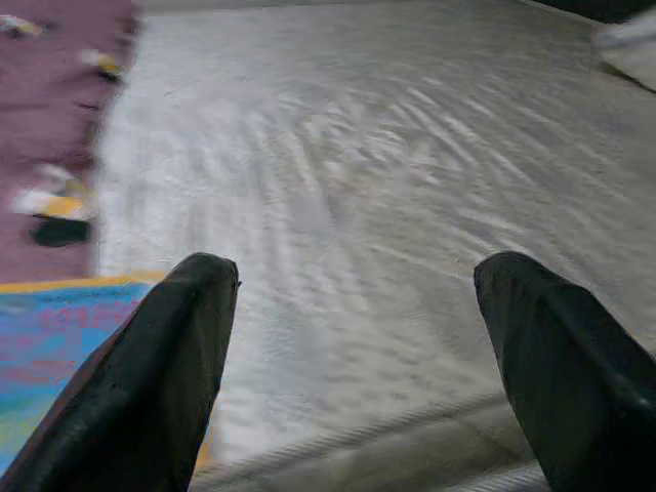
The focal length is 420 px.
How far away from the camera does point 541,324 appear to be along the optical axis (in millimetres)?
74

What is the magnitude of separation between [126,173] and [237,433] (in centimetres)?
39.5

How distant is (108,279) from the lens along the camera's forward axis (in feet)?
1.25

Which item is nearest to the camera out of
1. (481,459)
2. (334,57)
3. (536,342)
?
(536,342)

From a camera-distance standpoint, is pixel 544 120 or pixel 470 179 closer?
pixel 470 179

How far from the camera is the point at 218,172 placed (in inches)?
21.55

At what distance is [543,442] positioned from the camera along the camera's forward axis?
7.5 cm

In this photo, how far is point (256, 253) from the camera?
0.43m

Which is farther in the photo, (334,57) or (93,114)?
(334,57)

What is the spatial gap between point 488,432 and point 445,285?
0.440 ft

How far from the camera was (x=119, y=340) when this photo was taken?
63 mm

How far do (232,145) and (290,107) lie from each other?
153 millimetres

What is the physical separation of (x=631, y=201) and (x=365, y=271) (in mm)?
353

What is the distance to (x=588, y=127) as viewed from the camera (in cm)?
66.1

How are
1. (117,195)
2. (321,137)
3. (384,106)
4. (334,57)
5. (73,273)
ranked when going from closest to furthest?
(73,273), (117,195), (321,137), (384,106), (334,57)

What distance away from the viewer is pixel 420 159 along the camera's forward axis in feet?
1.89

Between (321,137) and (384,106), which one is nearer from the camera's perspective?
(321,137)

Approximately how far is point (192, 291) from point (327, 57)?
0.93 metres

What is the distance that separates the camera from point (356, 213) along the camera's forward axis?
18.91 inches

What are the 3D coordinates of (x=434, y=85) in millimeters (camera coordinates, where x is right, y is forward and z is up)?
(196, 785, 295)

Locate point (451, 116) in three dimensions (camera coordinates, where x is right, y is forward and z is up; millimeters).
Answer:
(199, 681, 205)

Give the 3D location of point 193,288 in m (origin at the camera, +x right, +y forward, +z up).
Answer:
(-0.025, 0.076, -0.008)

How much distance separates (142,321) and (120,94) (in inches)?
32.05
